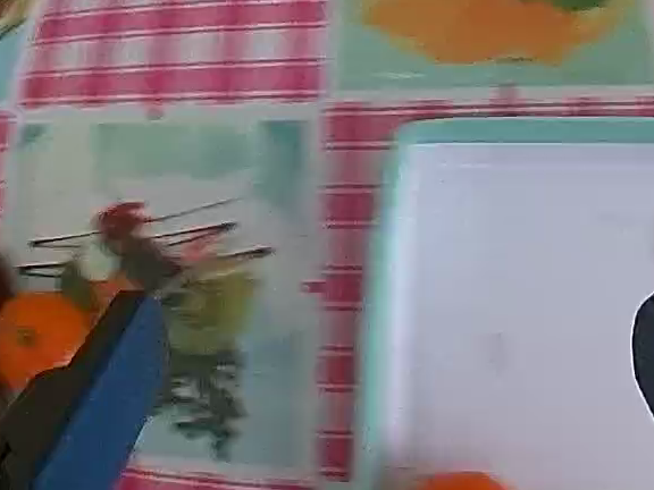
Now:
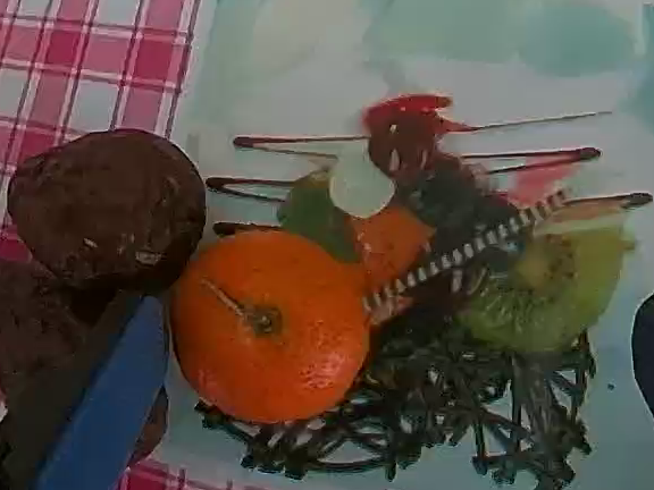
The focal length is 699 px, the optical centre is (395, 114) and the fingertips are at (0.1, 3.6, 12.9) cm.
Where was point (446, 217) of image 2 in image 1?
[145, 276]
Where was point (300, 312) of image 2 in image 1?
[45, 331]
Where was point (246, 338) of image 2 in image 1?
[19, 347]
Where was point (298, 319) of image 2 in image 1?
[44, 334]
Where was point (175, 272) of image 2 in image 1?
out of view
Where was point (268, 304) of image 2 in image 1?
[28, 327]
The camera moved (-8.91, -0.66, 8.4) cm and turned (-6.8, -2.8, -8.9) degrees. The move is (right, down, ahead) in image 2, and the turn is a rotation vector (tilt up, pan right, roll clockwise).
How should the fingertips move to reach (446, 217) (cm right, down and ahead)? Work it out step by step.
In image 1: (145, 276)
Lens distortion: too large to triangulate
Depth ~ 14.4 cm
Right of the camera = (x - centre x) * depth / focal length = (446 - 395) * 14.4 / 699 = 1.1 cm
Down from the camera = (y - centre y) * depth / focal length = (217 - 114) * 14.4 / 699 = 2.1 cm
From the fingertips = (right, down, depth) - fingertips = (1.1, 2.1, 14.4) - (0.1, 3.6, 12.9) = (1.0, -1.5, 1.5) cm
Between the fingers? no
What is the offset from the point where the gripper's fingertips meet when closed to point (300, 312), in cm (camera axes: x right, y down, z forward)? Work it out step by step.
In image 1: (45, 331)
Lens distortion: too large to triangulate
Depth ~ 11.4 cm
Right of the camera = (x - centre x) * depth / focal length = (300 - 395) * 11.4 / 699 = -1.5 cm
Down from the camera = (y - centre y) * depth / focal length = (312 - 114) * 11.4 / 699 = 3.2 cm
From the fingertips = (right, down, depth) - fingertips = (-1.5, 3.2, 11.4) - (0.1, 3.6, 12.9) = (-1.6, -0.4, -1.5) cm
Between the fingers? yes
